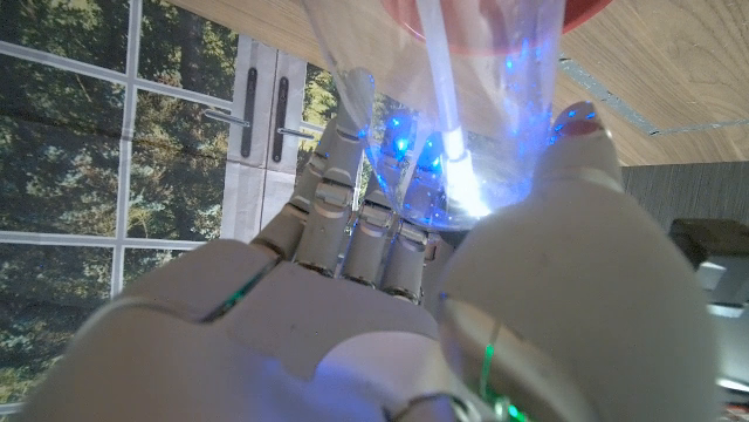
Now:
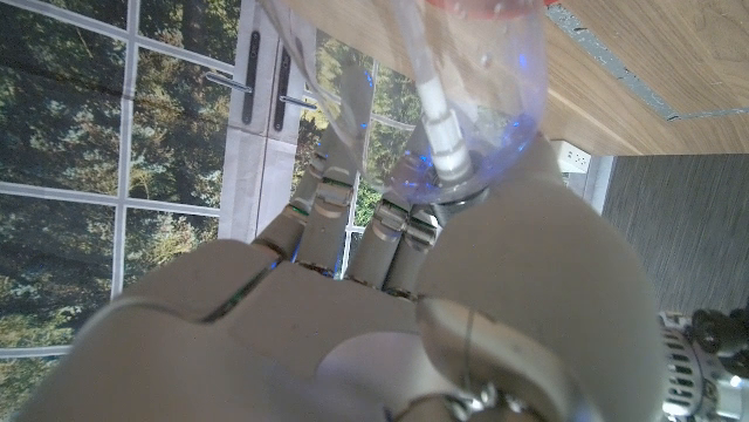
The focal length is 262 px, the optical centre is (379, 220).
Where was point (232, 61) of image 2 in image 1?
[230, 97]
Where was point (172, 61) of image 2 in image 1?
[171, 101]
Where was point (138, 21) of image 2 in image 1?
[137, 65]
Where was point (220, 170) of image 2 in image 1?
[220, 204]
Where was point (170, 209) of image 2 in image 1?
[169, 246]
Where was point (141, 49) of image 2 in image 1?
[139, 91]
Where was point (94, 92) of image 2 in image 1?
[92, 135]
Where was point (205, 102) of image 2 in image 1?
[204, 138]
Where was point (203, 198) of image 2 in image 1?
[202, 233]
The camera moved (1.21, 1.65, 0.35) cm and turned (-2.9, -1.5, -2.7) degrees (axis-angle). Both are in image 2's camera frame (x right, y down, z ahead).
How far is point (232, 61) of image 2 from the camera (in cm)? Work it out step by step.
In image 1: (230, 97)
Lens distortion: small, but non-square pixels can throw off triangulation
Estimated depth ≈ 39.2 cm
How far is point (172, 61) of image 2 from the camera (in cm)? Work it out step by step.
In image 1: (171, 101)
Lens distortion: small, but non-square pixels can throw off triangulation
Estimated depth ≈ 36.4 cm
